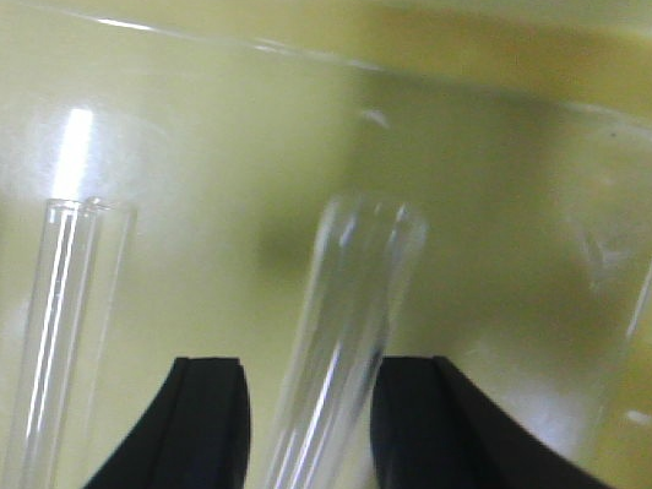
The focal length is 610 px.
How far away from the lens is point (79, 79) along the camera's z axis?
0.19 meters

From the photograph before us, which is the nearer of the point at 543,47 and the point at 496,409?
the point at 496,409

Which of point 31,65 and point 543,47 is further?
point 31,65

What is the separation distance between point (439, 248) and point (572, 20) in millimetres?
60

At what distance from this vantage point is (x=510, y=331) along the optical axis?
6.04 inches

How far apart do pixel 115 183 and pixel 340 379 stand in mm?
91

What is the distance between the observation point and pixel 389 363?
0.341ft

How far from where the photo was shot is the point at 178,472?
0.246 feet

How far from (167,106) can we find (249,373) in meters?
0.08

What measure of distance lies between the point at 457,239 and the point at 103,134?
0.11 metres

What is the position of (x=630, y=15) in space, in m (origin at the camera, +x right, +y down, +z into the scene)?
(0.057, -0.043, 0.118)

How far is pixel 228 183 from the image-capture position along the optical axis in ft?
0.57

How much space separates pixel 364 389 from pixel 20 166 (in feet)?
0.43

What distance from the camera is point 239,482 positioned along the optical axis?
0.09 metres

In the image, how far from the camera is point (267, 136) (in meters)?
0.17

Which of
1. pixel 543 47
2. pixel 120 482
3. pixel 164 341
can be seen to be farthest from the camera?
pixel 164 341

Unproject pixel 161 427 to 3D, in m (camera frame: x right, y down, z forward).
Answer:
(-0.023, 0.025, 0.085)

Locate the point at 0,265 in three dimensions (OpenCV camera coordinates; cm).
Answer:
(-11.0, 0.7, 20.4)

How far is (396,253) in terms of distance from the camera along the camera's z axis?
0.521 feet

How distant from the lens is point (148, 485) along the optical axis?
72 mm

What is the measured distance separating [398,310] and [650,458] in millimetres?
63

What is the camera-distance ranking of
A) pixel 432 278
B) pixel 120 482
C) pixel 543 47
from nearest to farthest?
pixel 120 482, pixel 543 47, pixel 432 278

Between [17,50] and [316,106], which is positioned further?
[17,50]
